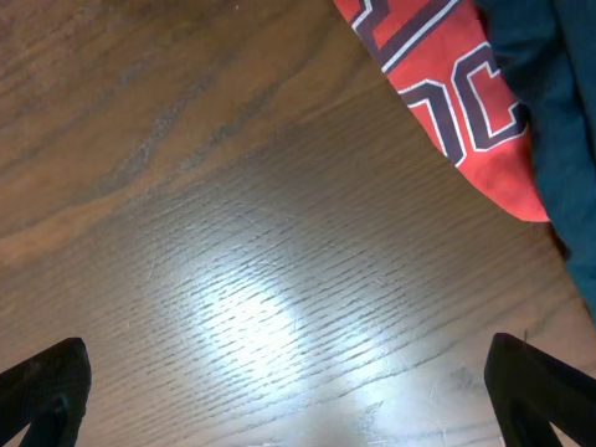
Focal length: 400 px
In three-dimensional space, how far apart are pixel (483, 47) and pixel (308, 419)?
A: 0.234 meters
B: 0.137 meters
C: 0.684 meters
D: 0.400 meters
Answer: A
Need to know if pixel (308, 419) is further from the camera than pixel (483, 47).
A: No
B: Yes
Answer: B
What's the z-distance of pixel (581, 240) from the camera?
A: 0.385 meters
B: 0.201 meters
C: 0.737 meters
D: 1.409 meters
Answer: B
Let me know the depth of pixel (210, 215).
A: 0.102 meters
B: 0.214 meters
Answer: B
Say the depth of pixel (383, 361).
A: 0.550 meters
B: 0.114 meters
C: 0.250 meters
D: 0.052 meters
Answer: C
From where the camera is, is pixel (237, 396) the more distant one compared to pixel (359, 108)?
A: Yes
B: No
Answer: A
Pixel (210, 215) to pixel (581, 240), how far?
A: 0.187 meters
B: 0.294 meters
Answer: A
